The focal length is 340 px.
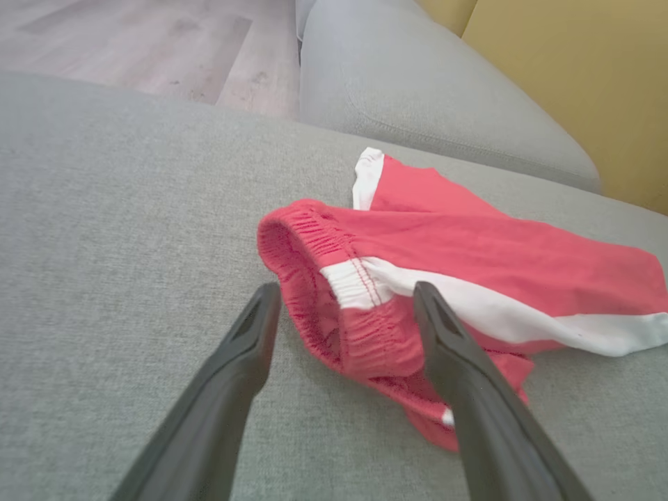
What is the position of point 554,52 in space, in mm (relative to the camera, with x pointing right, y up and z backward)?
(582, 524, -880)

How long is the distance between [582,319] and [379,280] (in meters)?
0.143

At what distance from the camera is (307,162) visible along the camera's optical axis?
0.289 meters

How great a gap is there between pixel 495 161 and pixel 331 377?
21.40 inches

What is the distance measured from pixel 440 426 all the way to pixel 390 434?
23mm

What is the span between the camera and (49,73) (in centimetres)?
100.8

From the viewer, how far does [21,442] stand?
116mm

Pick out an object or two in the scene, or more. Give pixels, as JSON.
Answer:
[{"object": "elastic waistband", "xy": [316, 278]}]

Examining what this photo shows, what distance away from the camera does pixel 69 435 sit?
12.2 centimetres

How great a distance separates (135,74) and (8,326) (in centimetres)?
128.4

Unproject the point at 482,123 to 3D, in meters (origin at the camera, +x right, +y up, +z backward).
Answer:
(0.256, 0.219, -0.586)

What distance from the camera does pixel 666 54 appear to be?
60.4 cm

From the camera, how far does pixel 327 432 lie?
0.470 feet

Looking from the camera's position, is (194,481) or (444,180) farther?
(444,180)

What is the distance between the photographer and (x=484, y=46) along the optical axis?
120.7 cm

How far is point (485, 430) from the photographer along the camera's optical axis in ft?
0.199

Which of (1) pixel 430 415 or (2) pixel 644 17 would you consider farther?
(2) pixel 644 17

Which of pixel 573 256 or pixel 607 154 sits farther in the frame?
pixel 607 154
